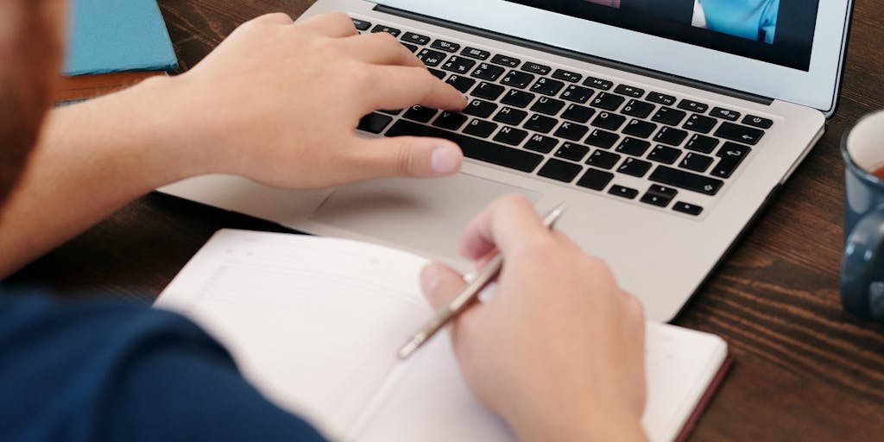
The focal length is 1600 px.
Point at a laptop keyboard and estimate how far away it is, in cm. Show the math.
Pixel: (576, 124)
Edge pixels: (356, 26), (738, 163)
Size in pixels = sqrt((738 - 356)^2 + (163 - 26)^2) = 406 px
True size ≈ 24.0 cm
Distance from the camera = focal length * true size / size in pixels = 1600 * 24.0 / 406 = 94.6 cm
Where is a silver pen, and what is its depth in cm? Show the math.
Pixel: (466, 296)
Edge pixels: (399, 356), (563, 205)
Size in pixels = sqrt((563 - 399)^2 + (356 - 205)^2) = 223 px
True size ≈ 10.6 cm
Distance from the camera = focal length * true size / size in pixels = 1600 * 10.6 / 223 = 76.1 cm
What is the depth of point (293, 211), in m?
0.906
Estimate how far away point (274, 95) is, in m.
0.901
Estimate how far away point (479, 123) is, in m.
0.959
